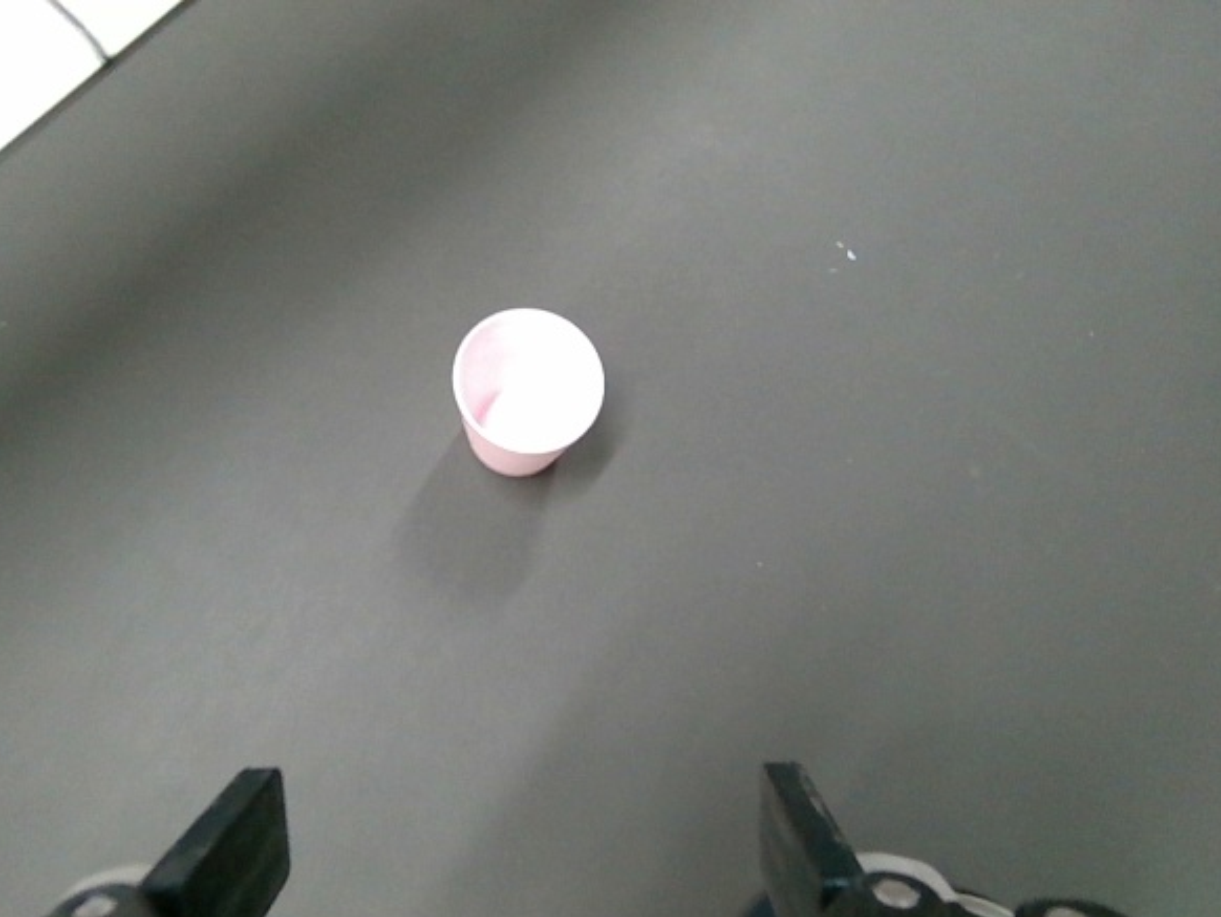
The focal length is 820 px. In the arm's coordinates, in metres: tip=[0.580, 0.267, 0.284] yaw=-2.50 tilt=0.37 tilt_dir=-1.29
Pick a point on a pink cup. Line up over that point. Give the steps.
Pink cup: at (527, 393)
Going straight down, the gripper lands at: (489, 764)
Error right in the picture ≈ 0.018 m
Error up in the picture ≈ 0.201 m
Picture right, in the arm's axes = (cos(yaw), sin(yaw)) = (cos(-2.50), sin(-2.50)) = (-0.801, -0.598)
Picture up, in the arm's axes = (-sin(yaw), cos(yaw)) = (0.598, -0.801)
Move = error right × picture right + error up × picture up = 0.018 × (-0.801, -0.598) + 0.201 × (0.598, -0.801) = (0.106, -0.172) m
Goal = tip + move = (0.580, 0.267) + (0.106, -0.172) = (0.686, 0.095) m
Length of the move = √(0.106² + (-0.172)²) = 0.202 m
Lined up to begin with (within 0.02 m)? 0.202 ≥ 0.02, so no
